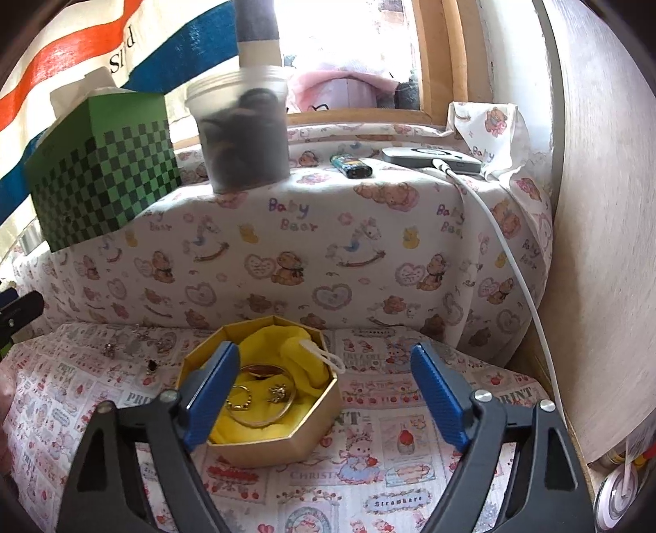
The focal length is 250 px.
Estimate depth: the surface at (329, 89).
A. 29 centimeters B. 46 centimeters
A

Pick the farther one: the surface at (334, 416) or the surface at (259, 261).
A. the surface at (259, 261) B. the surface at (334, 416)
A

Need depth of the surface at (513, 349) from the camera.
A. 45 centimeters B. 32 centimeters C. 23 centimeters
C

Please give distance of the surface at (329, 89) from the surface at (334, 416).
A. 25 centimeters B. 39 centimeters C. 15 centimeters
B

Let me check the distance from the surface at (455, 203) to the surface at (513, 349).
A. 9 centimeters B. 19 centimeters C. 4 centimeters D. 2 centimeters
B

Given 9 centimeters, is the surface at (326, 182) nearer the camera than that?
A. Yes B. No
B

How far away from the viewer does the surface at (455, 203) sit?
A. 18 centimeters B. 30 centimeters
A

